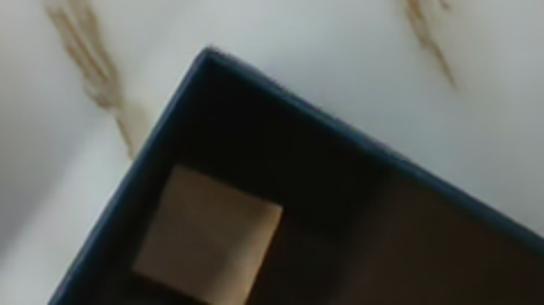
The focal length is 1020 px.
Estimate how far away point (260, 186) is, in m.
0.288
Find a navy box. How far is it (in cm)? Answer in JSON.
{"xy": [411, 281], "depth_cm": 28.7}
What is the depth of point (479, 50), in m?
0.292
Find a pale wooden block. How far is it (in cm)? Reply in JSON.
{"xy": [215, 224], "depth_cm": 26.1}
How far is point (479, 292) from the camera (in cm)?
28.7
